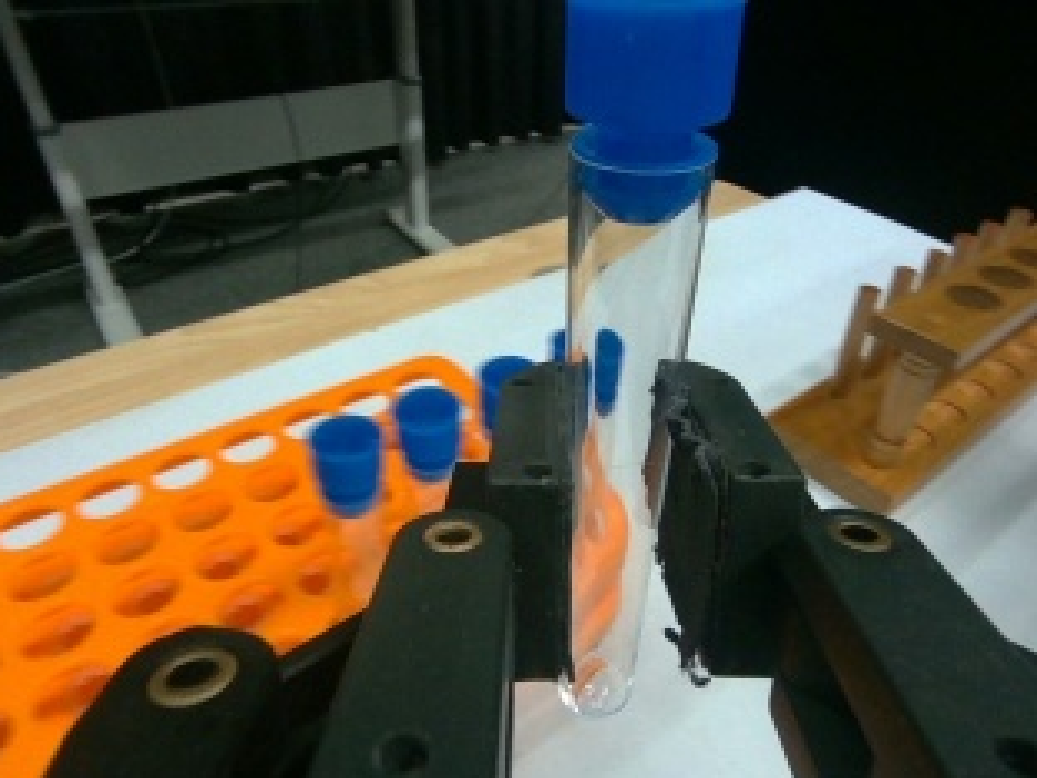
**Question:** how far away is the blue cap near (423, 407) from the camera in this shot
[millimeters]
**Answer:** 167

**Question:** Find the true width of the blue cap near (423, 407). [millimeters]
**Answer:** 14

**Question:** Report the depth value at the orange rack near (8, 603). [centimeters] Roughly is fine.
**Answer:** 20

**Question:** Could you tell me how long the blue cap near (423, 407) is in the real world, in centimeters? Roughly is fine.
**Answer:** 2

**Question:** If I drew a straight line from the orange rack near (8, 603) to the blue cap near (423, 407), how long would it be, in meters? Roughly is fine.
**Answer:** 0.14

